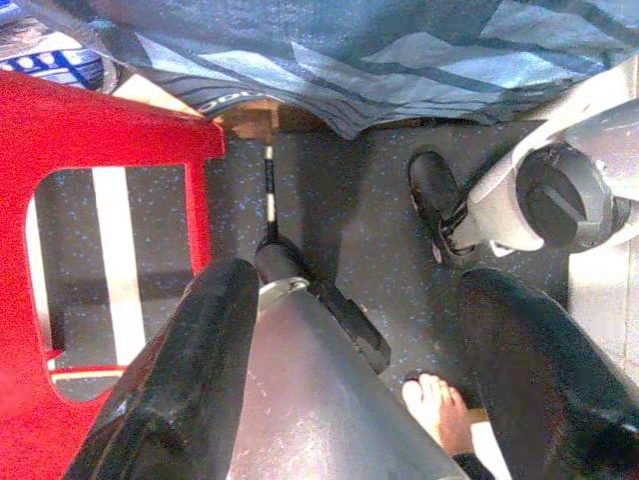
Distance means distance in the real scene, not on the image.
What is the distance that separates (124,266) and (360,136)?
0.42 meters

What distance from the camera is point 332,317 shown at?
0.24 meters

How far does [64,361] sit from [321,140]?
0.54 meters

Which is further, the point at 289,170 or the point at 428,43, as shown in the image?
the point at 289,170

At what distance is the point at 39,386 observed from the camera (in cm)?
27.5

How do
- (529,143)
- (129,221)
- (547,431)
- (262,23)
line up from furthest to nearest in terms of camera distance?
(129,221)
(529,143)
(262,23)
(547,431)

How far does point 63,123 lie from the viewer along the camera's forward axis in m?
0.28

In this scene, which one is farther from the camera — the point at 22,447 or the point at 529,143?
the point at 529,143

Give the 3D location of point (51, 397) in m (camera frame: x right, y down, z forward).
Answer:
(-0.189, 0.111, 0.282)

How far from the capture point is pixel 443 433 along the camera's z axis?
0.67m

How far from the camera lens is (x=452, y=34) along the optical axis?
28.1cm

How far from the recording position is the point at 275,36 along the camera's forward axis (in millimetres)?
277

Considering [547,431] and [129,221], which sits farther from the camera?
[129,221]

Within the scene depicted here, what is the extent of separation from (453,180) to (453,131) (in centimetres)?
8.2

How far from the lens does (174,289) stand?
642 mm

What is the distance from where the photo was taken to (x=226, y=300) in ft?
0.24

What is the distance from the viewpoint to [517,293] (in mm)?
80

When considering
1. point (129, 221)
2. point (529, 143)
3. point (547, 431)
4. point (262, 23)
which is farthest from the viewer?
point (129, 221)

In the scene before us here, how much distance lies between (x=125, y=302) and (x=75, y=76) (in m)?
0.34

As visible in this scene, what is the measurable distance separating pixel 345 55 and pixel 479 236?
1.018 feet

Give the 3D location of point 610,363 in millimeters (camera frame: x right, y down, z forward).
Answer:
(45, 19, 62)

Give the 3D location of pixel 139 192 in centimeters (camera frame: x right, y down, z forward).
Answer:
(-27.7, -6.9, 61.6)

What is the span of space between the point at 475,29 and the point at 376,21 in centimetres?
7.7
